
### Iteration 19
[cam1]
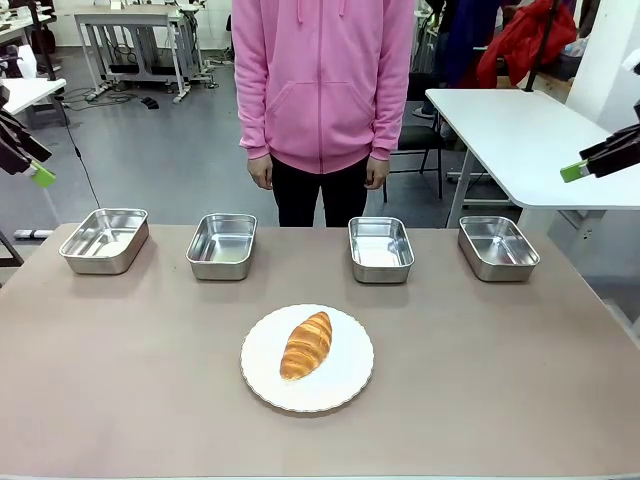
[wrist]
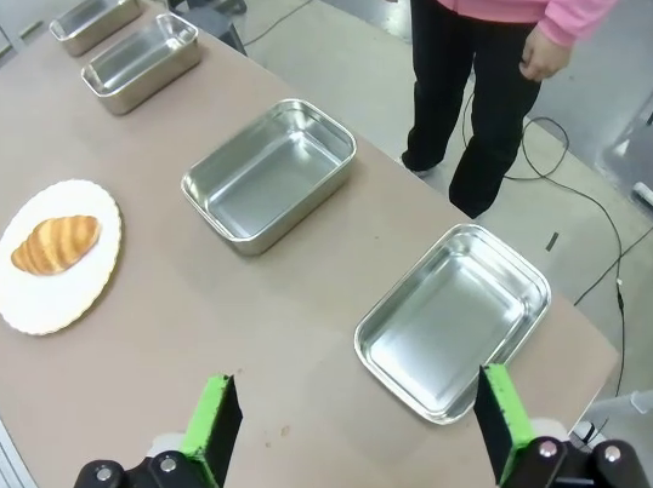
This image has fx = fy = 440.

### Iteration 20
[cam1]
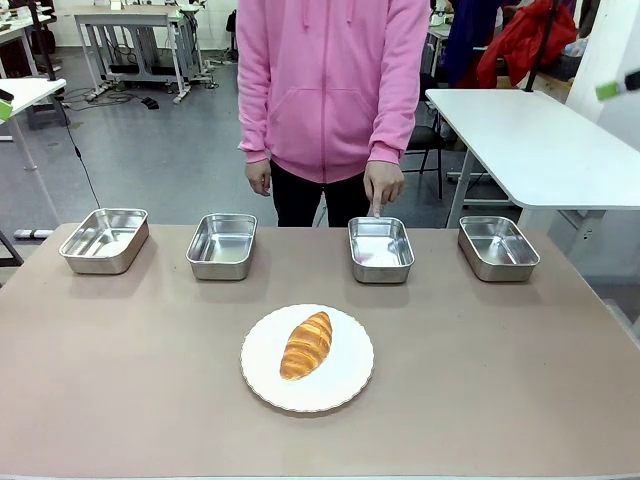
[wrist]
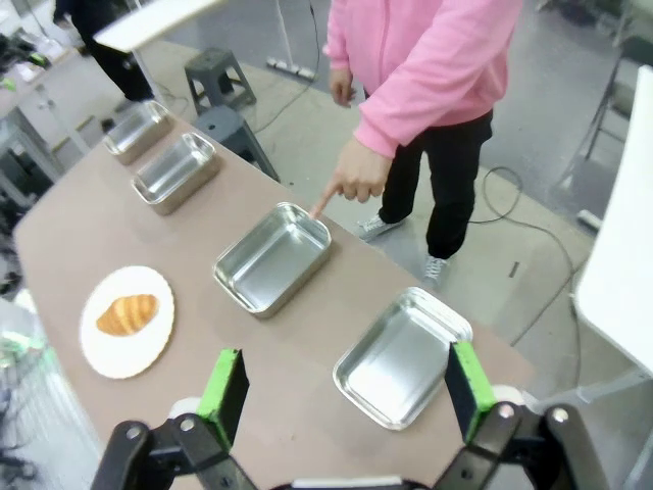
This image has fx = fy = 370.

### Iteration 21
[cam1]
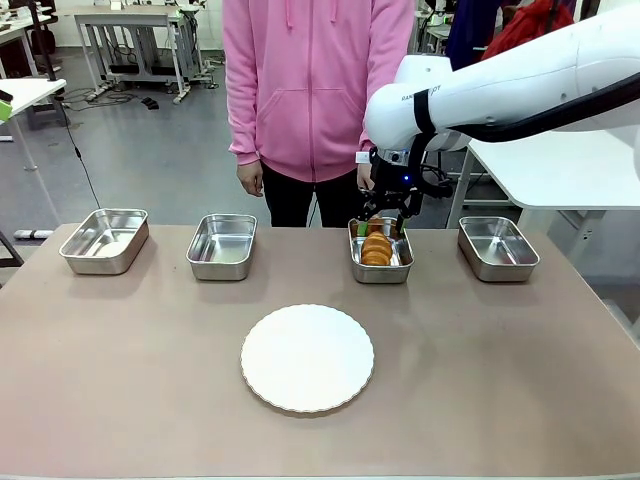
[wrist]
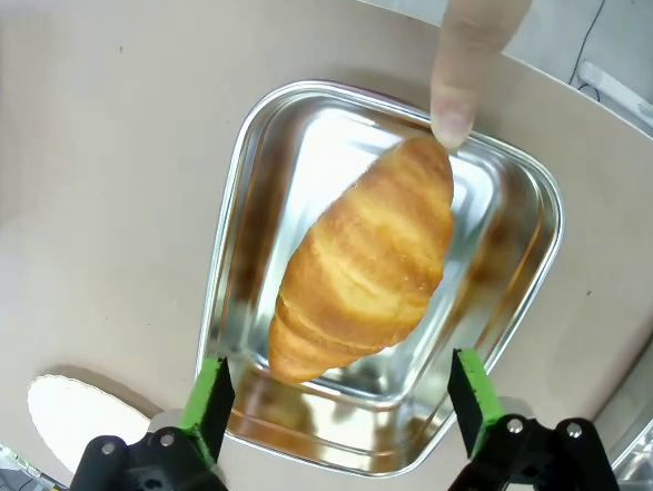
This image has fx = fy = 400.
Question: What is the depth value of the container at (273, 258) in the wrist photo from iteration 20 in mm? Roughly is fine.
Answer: 638 mm

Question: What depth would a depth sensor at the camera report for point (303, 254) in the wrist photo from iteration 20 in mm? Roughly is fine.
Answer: 632 mm

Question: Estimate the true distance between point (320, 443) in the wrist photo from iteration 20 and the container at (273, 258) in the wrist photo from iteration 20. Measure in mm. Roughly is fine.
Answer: 318 mm

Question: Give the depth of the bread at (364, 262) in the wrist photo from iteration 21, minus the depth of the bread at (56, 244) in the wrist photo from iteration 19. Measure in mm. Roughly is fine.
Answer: -308 mm

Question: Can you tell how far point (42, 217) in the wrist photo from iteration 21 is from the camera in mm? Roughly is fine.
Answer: 230 mm

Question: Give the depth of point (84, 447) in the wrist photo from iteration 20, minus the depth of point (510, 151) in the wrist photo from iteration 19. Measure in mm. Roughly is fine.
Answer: -489 mm

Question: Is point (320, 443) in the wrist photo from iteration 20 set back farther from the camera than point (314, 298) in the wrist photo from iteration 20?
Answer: nope

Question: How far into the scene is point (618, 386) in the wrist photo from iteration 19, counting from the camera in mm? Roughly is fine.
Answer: 1181 mm

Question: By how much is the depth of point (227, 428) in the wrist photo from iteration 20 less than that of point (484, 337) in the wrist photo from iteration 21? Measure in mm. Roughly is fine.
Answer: 68 mm

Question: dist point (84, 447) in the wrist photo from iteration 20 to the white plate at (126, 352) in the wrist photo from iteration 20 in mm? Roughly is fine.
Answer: 325 mm

